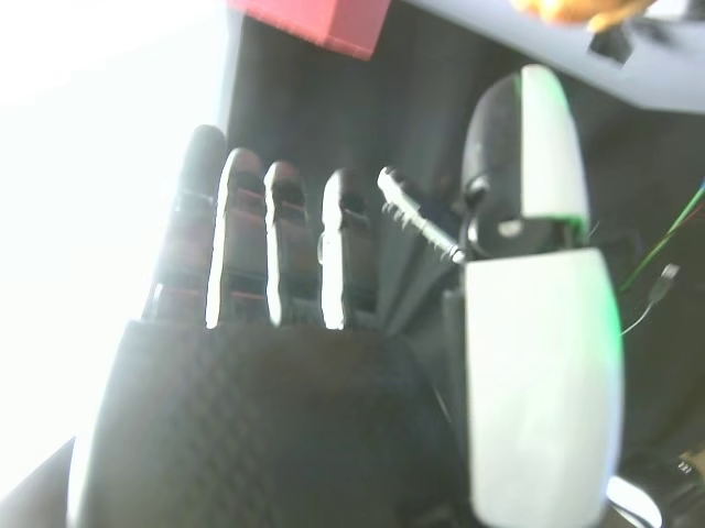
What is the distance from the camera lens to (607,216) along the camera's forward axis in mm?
794
